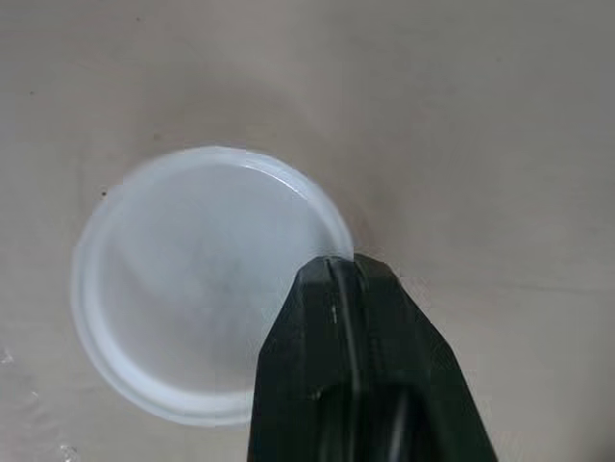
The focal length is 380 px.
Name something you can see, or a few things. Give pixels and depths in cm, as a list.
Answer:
- lid (192, 318): 9.9 cm

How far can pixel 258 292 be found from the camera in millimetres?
100

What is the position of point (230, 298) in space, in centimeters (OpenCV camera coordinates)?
(-2.1, 1.7, 10.0)

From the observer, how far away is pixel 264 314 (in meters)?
0.100

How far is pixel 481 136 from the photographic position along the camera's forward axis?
9.3 centimetres

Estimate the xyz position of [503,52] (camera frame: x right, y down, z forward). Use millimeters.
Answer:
(46, -43, 90)

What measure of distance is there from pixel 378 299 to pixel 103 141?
78 mm

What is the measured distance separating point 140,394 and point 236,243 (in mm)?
45

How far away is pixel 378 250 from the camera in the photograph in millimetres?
95

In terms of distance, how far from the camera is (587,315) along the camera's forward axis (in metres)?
0.097

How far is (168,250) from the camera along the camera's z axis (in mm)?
99

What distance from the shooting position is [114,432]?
0.098 meters

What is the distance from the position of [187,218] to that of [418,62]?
7.0 cm

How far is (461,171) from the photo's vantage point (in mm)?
94

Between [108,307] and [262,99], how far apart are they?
66 mm
